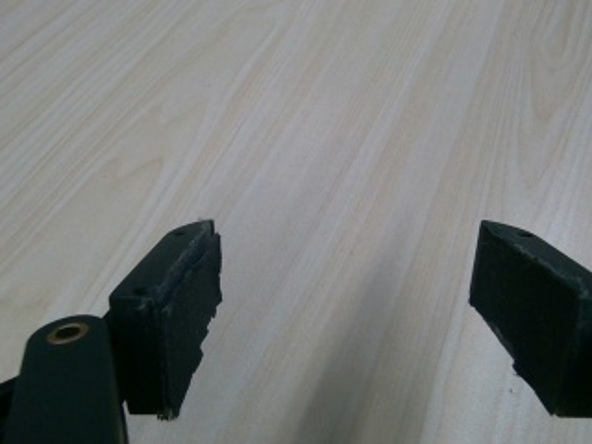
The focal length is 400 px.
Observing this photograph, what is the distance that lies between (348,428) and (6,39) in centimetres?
29.5

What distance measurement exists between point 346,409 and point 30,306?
0.136 m

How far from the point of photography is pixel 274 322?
0.161m

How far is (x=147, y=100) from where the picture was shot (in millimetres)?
223

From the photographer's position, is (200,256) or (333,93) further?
(333,93)

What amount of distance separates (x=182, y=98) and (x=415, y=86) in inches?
5.01

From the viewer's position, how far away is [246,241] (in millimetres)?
179

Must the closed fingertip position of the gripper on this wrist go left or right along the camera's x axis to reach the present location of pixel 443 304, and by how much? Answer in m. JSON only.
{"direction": "right", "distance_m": 0.045}

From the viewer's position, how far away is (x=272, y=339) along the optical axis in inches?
6.21

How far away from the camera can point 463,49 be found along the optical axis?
0.226 meters

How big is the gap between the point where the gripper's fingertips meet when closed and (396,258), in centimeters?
6.4

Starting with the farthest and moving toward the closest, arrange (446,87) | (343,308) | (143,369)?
1. (446,87)
2. (343,308)
3. (143,369)

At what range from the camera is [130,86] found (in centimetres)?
22.9

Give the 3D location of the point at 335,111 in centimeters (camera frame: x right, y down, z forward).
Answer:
(2.1, -5.8, 21.0)

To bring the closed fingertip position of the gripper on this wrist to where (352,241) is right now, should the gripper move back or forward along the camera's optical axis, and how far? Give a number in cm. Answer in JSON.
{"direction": "forward", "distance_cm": 6.2}

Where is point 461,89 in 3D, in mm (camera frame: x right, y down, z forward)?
(89, -71, 212)

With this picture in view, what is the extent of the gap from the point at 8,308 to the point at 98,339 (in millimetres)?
139

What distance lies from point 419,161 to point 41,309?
17.9 centimetres

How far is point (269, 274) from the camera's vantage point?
170mm

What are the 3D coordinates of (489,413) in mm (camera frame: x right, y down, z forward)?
(69, 68, 139)

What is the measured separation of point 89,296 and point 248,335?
2.78 inches

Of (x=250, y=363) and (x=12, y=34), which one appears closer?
(x=250, y=363)

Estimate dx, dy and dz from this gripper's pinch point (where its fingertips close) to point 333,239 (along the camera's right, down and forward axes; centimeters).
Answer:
(0.3, 0.0, 6.3)

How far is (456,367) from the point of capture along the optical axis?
14.7 cm

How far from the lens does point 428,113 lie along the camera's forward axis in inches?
8.09

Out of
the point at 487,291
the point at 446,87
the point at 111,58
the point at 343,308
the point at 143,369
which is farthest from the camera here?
the point at 111,58

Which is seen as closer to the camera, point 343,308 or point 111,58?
point 343,308
